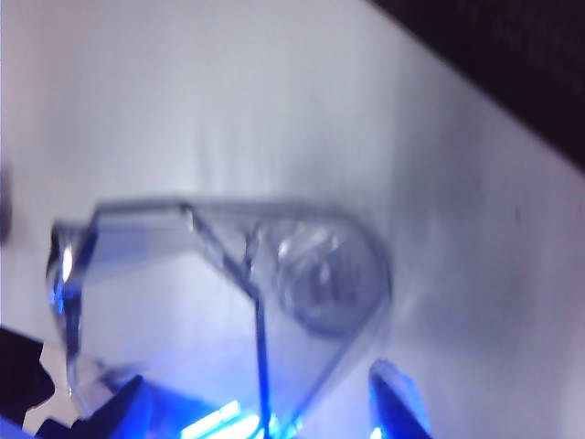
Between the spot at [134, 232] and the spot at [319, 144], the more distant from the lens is the spot at [134, 232].
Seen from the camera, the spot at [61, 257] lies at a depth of 309 mm.
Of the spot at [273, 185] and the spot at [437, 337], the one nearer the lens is the spot at [437, 337].
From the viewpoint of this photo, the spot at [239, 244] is 220 mm away.
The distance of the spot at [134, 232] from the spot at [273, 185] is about 111 mm.
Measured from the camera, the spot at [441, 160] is 164 mm away.
